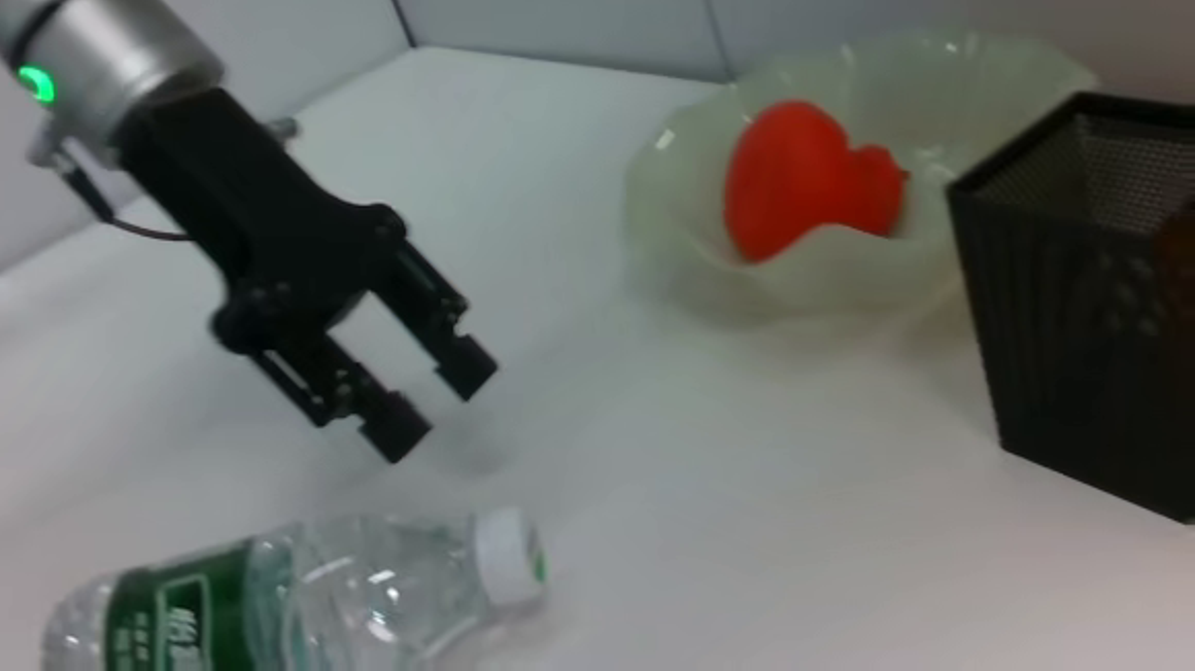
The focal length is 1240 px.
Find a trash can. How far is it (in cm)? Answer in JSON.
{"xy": [1074, 223], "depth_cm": 36.7}
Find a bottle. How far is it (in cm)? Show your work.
Position in the image: (355, 593)
Edge pixels: (55, 610), (543, 585)
Apparent size = √((543 − 55)² + (610 − 585)²) = 489 px
Real size ≈ 17.9 cm
Distance from the camera = focal length × real size / apparent size = 1240 × 17.9 / 489 = 45.4 cm
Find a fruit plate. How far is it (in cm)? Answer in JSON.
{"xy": [940, 95], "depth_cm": 63.7}
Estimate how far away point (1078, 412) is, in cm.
40.6
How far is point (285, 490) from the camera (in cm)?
57.6
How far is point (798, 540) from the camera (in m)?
0.44
